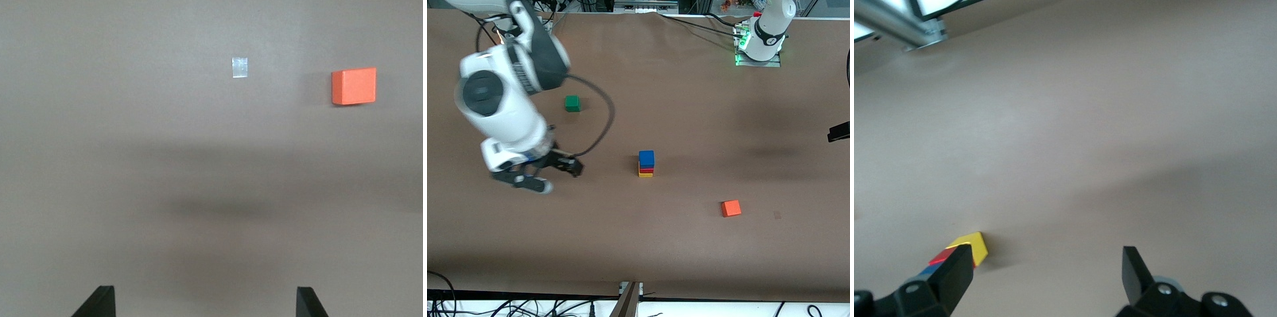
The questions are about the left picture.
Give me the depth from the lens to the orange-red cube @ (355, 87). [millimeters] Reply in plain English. Somewhere near 452 millimeters.
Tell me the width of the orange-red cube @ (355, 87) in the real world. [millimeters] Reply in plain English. I'd put it at 64 millimeters.
